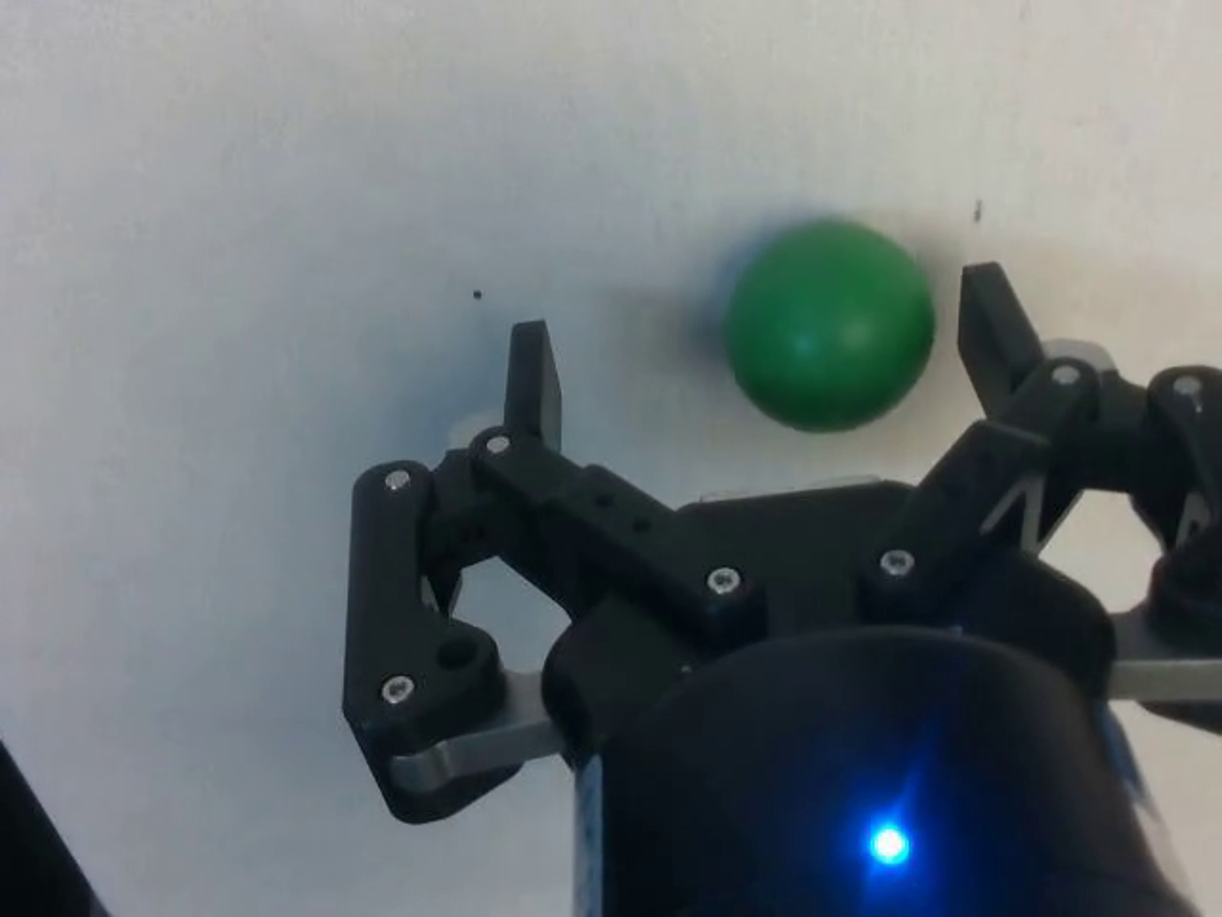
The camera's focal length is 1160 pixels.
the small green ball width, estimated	44 mm
